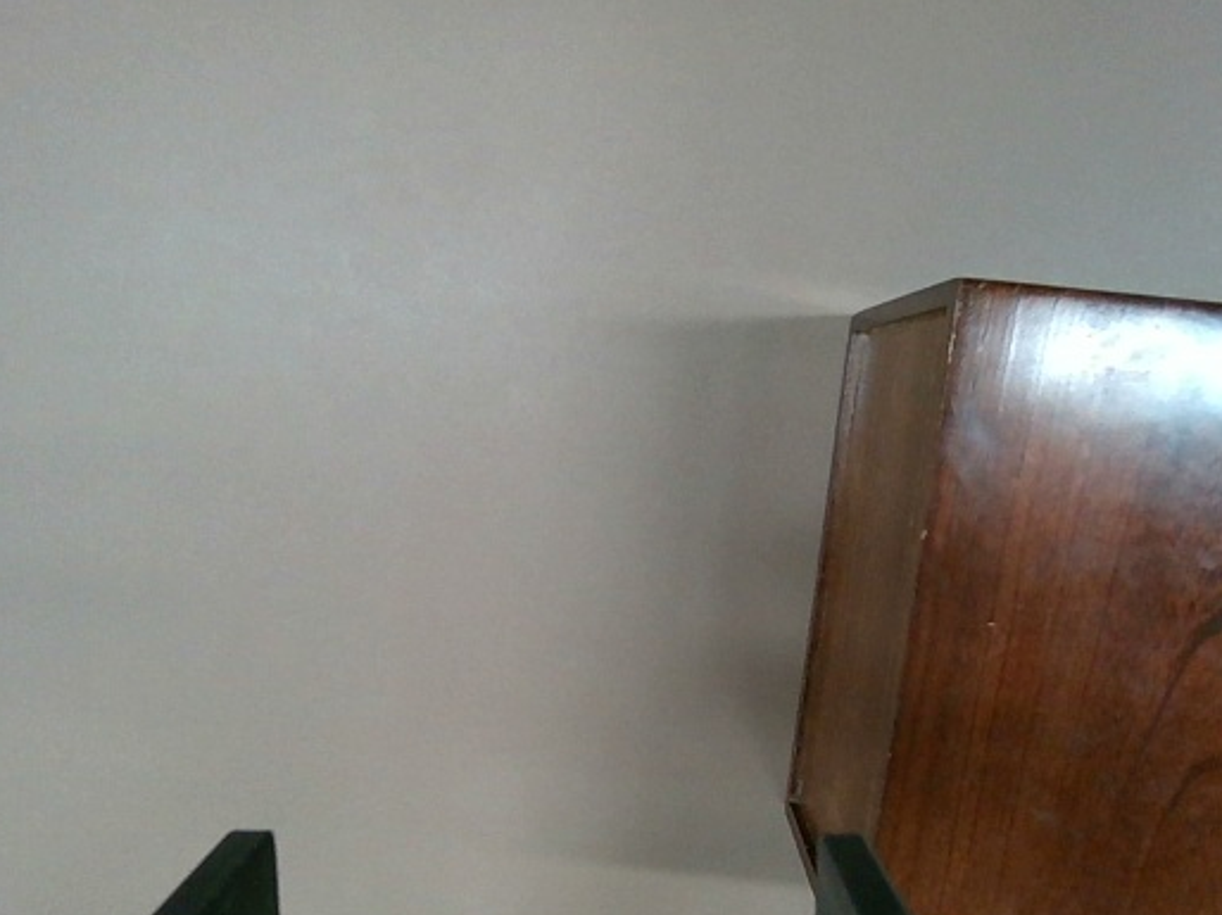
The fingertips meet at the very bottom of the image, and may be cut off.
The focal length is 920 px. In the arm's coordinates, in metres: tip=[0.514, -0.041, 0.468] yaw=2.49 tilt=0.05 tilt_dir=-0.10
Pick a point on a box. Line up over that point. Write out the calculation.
Box: pixel (1120, 666)
Spot straight below the gripper: (620, 547)
Error right in the picture ~ 0.233 m
Error up in the picture ~ -0.032 m
Picture right, in the arm's axes = (cos(yaw), sin(yaw)) = (cos(2.49), sin(2.49)) = (-0.795, 0.606)
Picture up, in the arm's axes = (-sin(yaw), cos(yaw)) = (-0.606, -0.795)
Move = error right * picture right + error up * picture up = 0.233 * (-0.795, 0.606) + (-0.032) * (-0.606, -0.795) = (-0.166, 0.167) m
Goal = tip + move = (0.514, -0.041) + (-0.166, 0.167) = (0.348, 0.126) m
Distance to move = sqrt((-0.166)**2 + 0.167**2) = 0.235 m
Already lined up (within 0.02 m)? 0.235 >= 0.02, so no
